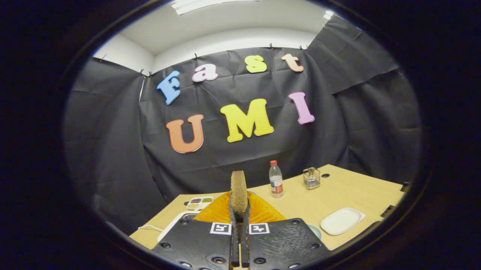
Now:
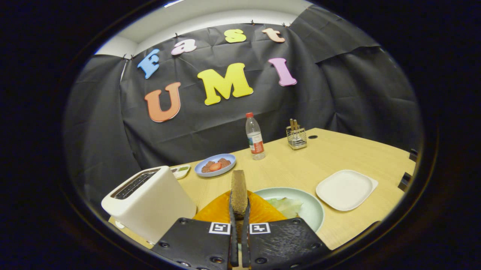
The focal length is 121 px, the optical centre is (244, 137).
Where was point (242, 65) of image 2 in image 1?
[264, 101]
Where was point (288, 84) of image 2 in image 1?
[306, 122]
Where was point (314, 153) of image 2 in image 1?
[325, 192]
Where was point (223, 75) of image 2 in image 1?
[245, 112]
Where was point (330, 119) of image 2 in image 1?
[342, 152]
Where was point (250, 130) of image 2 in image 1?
[272, 174]
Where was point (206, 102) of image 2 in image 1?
[229, 139]
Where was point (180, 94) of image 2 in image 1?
[203, 128]
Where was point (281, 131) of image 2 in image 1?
[297, 167]
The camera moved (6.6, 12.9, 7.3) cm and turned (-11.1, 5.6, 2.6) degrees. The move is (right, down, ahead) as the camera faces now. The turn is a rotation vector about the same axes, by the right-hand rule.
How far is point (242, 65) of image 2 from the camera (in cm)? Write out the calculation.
Match in image 1: (264, 101)
Lens distortion: too large to triangulate
Depth by eye ≈ 76.9 cm
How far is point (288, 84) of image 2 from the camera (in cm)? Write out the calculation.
Match in image 1: (306, 122)
Lens distortion: too large to triangulate
Depth by eye ≈ 82.8 cm
